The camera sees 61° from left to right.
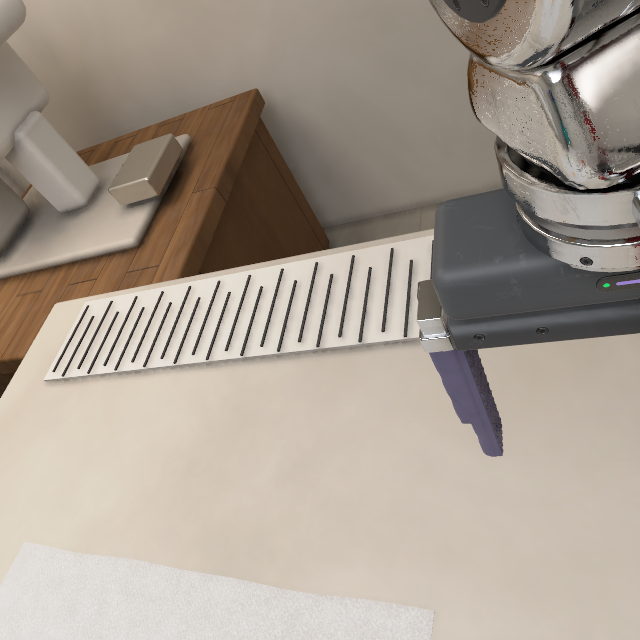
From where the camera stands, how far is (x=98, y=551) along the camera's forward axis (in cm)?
72.8

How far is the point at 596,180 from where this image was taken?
137mm

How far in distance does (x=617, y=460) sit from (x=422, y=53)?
1.391 meters

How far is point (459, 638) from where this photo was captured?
49.8cm

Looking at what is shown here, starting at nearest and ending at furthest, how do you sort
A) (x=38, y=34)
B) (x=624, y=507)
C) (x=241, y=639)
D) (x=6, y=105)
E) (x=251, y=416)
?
1. (x=624, y=507)
2. (x=241, y=639)
3. (x=251, y=416)
4. (x=6, y=105)
5. (x=38, y=34)

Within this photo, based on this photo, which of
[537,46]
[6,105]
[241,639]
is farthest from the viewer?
[6,105]

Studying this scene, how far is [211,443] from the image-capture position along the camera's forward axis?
0.762 metres

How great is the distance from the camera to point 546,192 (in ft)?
0.510

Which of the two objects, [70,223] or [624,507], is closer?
[624,507]

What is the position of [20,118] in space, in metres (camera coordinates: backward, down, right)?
(-1.410, -0.527, -0.783)

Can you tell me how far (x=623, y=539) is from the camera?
0.492 meters

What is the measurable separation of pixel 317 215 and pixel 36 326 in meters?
1.158

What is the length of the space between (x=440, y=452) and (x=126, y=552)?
1.414ft

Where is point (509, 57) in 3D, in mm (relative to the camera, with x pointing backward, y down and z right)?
(-124, -60, 43)

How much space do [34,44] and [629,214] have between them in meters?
2.088

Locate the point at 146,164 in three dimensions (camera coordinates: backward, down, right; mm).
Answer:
(-1400, -403, -450)

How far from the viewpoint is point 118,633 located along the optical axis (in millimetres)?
642

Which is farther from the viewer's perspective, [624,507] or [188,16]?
[188,16]

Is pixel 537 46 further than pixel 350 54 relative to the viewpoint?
No

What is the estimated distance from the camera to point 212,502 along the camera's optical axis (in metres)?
0.701

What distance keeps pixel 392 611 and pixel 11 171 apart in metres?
2.346

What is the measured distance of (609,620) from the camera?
1.512ft

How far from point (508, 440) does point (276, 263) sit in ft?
1.689
